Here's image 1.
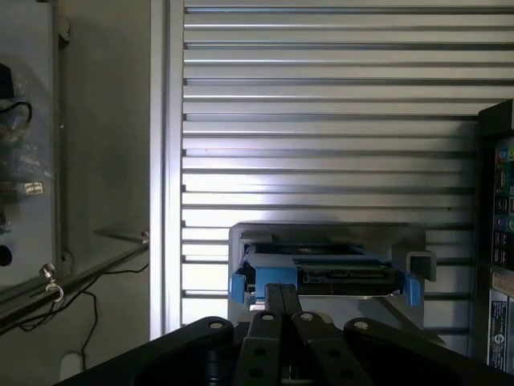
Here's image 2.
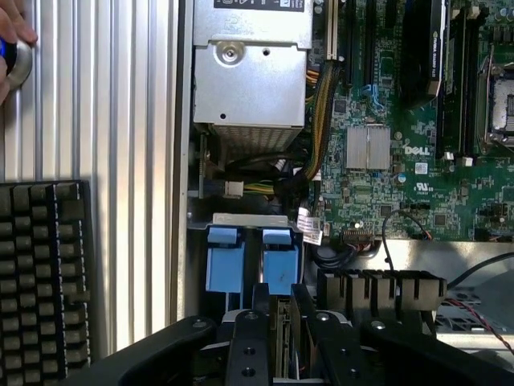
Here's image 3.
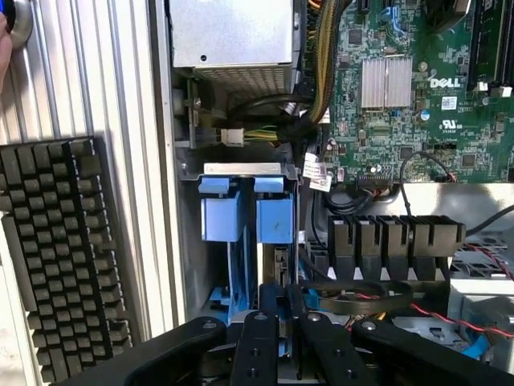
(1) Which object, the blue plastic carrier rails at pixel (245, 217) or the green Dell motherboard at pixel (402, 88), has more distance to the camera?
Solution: Checking the blue plastic carrier rails at pixel (245, 217) against the green Dell motherboard at pixel (402, 88), the farther from the camera turns out to be the green Dell motherboard.
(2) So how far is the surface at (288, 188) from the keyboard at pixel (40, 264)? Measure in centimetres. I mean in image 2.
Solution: A straight line from the surface at (288, 188) to the keyboard at pixel (40, 264) would be 25.6cm long.
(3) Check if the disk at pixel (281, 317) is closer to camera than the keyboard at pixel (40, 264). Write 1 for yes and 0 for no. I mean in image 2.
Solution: 1
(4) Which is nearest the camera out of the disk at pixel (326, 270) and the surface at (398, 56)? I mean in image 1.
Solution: Between the disk at pixel (326, 270) and the surface at (398, 56), the one more in the foreground is the disk at pixel (326, 270).
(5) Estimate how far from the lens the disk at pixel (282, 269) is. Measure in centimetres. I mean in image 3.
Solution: Looking through the camera, the disk at pixel (282, 269) is about 19.6cm away.
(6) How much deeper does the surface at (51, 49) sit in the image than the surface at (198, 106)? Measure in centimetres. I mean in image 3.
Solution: Along the viewing axis, the surface at (51, 49) lies beyond the surface at (198, 106) by 14.0cm.
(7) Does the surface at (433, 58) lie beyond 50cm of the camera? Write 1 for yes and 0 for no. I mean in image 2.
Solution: 0
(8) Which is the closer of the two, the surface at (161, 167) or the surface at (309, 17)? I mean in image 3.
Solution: Of the two, the surface at (161, 167) and the surface at (309, 17), the one nearest the camera is the surface at (309, 17).
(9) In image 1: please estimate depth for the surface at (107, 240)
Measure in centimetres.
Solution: Seen from the camera, the surface at (107, 240) lies at a depth of 119.2cm.
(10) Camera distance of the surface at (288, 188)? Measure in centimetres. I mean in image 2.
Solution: The surface at (288, 188) is at a depth of 25.9cm.
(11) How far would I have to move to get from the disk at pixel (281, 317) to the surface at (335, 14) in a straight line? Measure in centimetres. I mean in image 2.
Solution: From the disk at pixel (281, 317) to the surface at (335, 14) it is 28.8cm.
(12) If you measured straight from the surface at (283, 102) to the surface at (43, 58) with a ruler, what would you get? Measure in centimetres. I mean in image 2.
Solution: Measured in 3D, the distance from the surface at (283, 102) to the surface at (43, 58) is 31.2cm.
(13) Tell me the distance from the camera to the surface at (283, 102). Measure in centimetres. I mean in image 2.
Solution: The camera is separated from the surface at (283, 102) by 17.8cm.
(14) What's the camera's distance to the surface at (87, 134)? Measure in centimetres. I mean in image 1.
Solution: The distance between the lens and the surface at (87, 134) is 118.7cm.
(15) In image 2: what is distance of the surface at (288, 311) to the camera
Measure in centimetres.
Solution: Looking through the camera, the surface at (288, 311) is about 19.4cm away.
